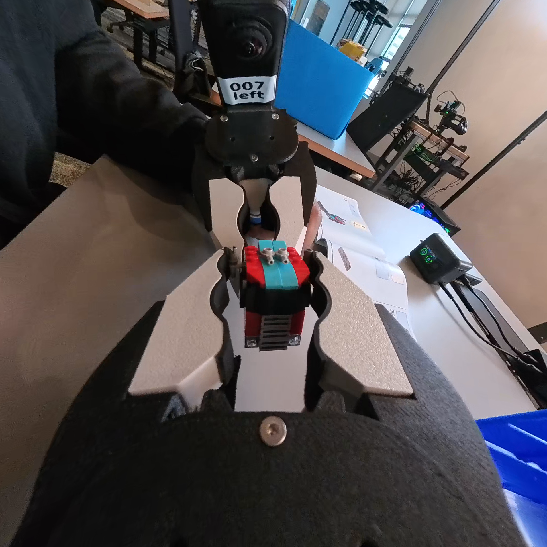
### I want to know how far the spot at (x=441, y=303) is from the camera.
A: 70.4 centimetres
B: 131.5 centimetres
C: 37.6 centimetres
C

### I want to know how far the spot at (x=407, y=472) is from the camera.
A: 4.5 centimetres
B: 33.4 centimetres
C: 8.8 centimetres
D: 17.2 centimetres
A

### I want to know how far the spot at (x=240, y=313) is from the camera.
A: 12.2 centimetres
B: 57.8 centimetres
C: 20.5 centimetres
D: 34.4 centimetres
C

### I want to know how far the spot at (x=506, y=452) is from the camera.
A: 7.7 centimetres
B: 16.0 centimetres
B

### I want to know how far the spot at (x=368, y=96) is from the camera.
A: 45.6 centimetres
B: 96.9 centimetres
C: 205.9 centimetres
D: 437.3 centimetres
D

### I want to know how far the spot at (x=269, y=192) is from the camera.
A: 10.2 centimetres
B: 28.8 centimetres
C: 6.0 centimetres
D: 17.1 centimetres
D

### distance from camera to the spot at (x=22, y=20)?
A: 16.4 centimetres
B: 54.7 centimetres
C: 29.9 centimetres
A

